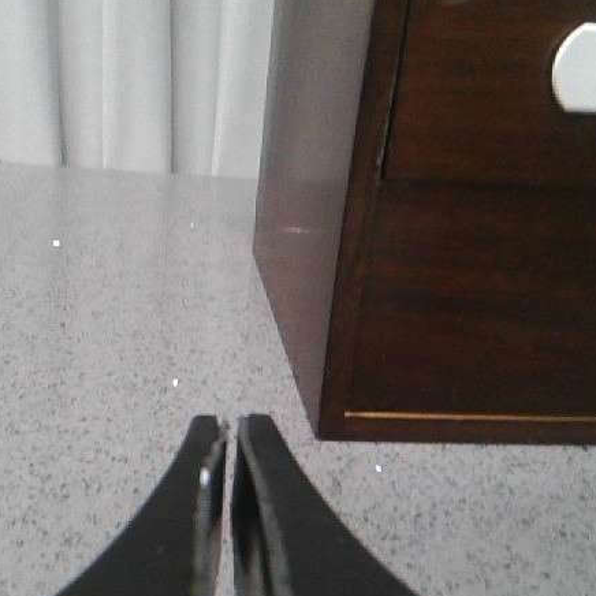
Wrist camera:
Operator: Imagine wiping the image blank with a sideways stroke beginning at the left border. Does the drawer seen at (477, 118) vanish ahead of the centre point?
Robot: No.
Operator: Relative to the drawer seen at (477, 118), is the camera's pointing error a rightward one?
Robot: No.
